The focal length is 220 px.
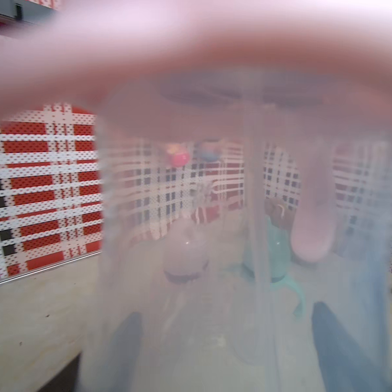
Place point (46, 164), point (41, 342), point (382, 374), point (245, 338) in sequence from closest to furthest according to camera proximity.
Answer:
point (382, 374)
point (245, 338)
point (41, 342)
point (46, 164)

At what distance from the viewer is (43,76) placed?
9.2 centimetres

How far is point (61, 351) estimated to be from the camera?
342 millimetres

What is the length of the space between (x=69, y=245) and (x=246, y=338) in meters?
0.564

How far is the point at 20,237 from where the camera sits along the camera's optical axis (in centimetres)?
53.0

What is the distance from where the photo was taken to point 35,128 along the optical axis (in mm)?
486

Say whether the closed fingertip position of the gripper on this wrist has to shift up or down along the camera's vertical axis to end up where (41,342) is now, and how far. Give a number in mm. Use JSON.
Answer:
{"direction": "down", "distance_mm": 150}

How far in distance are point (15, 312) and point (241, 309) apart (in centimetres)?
43.4

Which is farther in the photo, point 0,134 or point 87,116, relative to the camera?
point 87,116

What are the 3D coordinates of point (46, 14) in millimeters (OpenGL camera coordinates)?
(-251, 291, -414)

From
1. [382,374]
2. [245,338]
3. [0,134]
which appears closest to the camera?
[382,374]

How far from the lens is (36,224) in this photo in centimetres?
54.2

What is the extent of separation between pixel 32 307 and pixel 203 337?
0.395m

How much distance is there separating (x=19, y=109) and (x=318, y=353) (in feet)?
0.489

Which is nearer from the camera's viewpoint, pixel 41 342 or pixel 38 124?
pixel 41 342

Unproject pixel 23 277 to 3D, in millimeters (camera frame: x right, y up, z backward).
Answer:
(-353, -160, -514)

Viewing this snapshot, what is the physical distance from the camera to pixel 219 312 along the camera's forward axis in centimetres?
19.6

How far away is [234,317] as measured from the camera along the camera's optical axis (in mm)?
192

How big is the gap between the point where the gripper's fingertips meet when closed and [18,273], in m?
0.606

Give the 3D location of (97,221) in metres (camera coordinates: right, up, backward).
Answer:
(-0.251, -0.063, -0.619)

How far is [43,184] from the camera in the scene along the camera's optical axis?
1.725ft

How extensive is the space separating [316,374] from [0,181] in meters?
0.589

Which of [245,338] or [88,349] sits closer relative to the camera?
[88,349]

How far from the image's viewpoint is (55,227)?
1.858 feet

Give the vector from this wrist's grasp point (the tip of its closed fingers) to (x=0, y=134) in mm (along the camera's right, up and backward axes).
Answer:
(-369, 156, -366)

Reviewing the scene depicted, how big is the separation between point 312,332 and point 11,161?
1.885 feet

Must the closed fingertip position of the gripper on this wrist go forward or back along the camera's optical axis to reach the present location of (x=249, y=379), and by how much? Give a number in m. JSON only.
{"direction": "back", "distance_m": 0.037}
